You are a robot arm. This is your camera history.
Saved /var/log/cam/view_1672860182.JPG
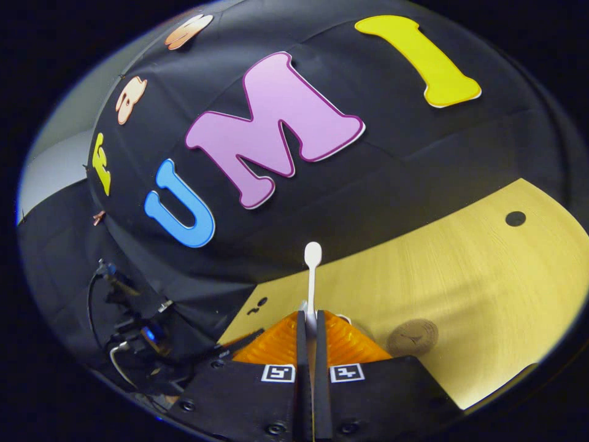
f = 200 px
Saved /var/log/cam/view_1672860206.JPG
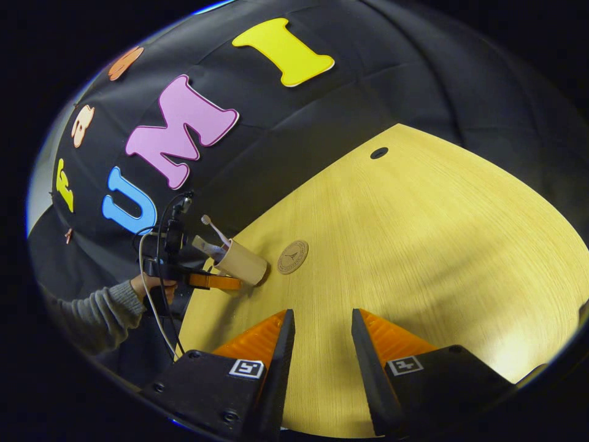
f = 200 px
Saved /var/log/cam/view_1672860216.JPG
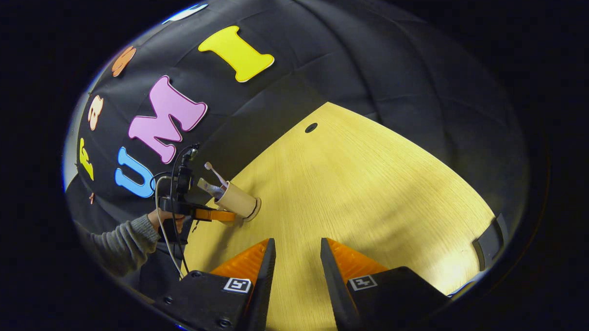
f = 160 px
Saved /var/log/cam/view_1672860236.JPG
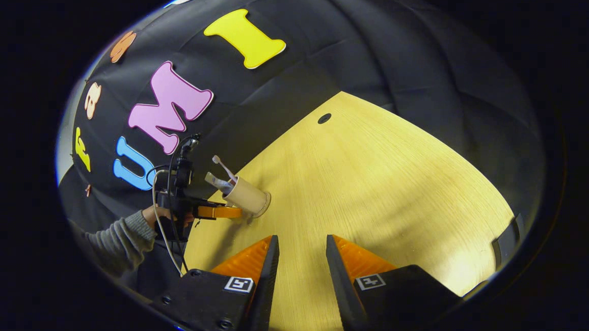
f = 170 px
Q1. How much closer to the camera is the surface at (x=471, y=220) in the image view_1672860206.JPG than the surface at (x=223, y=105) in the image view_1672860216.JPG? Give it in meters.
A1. 0.352

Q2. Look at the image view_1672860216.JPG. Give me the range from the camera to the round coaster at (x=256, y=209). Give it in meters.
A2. 0.399

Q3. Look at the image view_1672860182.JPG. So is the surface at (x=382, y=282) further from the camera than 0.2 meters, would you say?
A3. yes

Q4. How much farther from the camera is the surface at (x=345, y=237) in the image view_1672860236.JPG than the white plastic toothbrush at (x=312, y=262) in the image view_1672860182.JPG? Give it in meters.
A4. 0.045

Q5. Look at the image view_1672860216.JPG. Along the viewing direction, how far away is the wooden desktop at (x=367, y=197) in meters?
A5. 0.219

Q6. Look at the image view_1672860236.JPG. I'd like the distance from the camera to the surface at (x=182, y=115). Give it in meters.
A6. 0.502

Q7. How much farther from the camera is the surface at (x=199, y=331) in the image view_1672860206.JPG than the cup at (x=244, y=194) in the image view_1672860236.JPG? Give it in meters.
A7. 0.111

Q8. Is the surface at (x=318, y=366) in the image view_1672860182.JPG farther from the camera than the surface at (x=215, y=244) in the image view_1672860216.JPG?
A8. no

